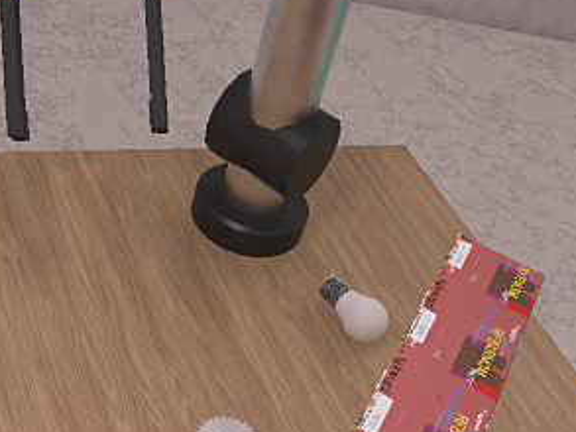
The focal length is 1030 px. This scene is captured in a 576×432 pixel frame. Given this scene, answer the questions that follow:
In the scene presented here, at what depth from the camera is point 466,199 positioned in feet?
9.261

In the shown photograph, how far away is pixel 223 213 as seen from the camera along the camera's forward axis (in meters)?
0.998

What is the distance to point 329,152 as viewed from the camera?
1002 mm

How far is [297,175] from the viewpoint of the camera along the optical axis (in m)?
0.961

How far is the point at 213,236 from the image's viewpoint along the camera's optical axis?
1.006m

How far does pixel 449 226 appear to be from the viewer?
3.772 ft

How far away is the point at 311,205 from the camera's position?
1.110 m

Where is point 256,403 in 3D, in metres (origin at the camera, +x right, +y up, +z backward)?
(-0.027, -0.159, -0.861)

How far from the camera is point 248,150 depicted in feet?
3.139

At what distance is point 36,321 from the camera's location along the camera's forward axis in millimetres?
867
